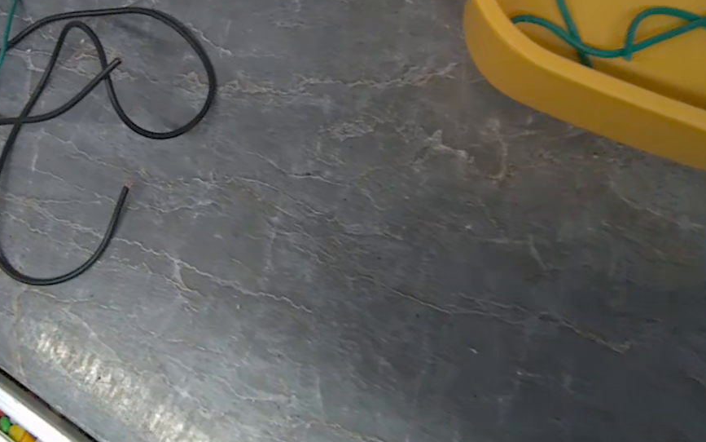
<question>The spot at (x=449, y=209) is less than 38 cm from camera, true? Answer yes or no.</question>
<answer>Yes.</answer>
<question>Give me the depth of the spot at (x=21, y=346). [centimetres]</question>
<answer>25.7 cm.</answer>
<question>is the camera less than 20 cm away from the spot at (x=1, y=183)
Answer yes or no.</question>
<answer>No.</answer>
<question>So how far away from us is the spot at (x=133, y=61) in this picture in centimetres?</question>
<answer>27.7 cm.</answer>
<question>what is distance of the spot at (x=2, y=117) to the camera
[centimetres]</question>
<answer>27.2 cm.</answer>
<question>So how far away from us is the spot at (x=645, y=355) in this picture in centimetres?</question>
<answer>26.3 cm.</answer>
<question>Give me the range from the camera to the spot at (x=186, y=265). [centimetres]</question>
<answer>26.4 cm.</answer>
